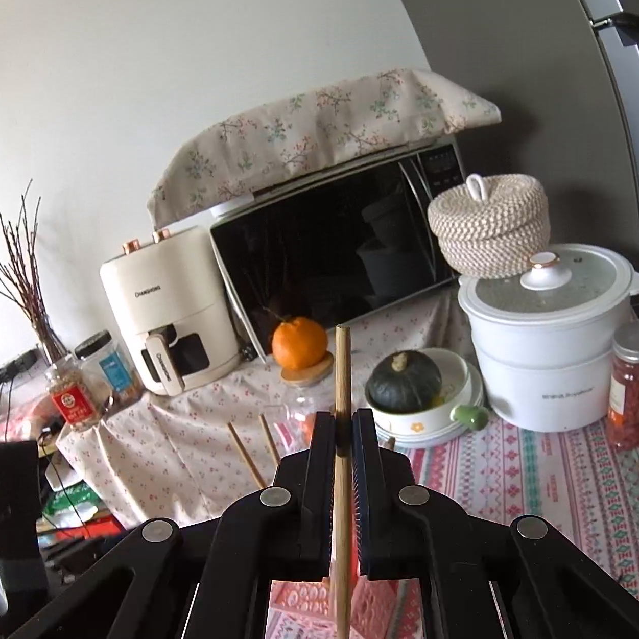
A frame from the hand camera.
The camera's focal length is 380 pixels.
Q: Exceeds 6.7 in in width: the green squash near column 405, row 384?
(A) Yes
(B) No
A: B
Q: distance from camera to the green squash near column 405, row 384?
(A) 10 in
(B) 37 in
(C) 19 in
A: C
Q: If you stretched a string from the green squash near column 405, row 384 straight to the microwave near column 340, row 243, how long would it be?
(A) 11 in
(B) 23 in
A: A
